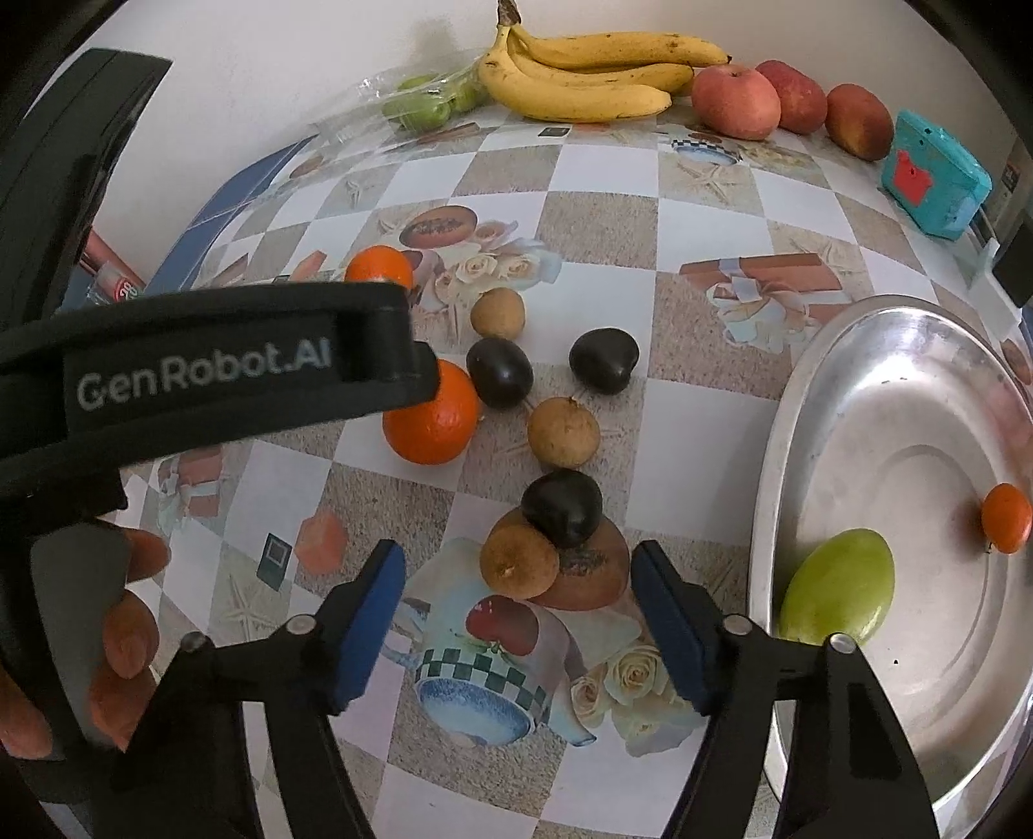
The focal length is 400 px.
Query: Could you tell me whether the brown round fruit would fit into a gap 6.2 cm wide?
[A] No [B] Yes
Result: B
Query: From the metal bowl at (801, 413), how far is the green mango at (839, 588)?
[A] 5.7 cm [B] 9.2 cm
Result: A
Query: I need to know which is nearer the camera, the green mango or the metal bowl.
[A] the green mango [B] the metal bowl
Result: A
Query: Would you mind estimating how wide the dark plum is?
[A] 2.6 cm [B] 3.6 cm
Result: A
